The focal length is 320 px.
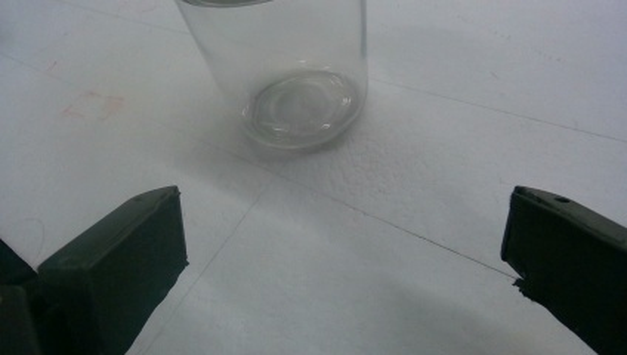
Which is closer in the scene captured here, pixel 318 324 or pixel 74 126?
pixel 318 324

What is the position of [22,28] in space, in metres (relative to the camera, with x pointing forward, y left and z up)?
(0.343, 0.311, 0.159)

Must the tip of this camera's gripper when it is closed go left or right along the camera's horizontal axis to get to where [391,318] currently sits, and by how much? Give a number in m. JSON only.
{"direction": "right", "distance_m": 0.023}

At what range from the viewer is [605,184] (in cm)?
14.8

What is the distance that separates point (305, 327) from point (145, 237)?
0.288ft

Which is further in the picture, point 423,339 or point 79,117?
point 79,117

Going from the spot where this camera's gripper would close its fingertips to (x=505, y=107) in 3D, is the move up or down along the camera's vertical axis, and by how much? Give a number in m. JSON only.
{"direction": "up", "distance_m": 0.047}

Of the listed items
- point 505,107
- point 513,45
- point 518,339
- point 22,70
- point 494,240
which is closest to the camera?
point 518,339

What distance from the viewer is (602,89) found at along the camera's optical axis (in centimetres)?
18.0

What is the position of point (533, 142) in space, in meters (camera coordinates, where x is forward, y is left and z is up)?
(0.167, -0.115, 0.018)

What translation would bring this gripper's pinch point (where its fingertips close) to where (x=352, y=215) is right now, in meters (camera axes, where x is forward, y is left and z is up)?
(0.047, -0.011, -0.012)

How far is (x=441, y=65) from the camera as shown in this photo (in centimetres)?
21.2

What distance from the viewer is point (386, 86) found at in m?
0.21

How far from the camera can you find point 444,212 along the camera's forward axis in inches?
6.02

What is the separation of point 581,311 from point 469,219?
83 millimetres

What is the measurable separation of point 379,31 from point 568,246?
21.5cm

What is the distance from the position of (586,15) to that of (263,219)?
0.26 m

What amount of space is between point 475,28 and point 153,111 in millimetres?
239

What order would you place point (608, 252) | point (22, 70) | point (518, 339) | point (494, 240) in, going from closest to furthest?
point (608, 252), point (518, 339), point (494, 240), point (22, 70)

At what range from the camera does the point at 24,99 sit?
0.868 feet

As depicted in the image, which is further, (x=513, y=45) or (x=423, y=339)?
(x=513, y=45)

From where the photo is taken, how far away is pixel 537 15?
0.745 feet

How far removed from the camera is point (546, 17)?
0.23m

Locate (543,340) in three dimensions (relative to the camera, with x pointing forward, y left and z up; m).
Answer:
(0.118, -0.086, -0.061)

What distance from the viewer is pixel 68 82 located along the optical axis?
10.63 inches

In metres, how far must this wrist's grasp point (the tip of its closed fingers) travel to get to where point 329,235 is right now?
0.05

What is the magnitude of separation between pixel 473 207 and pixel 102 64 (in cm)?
31.0
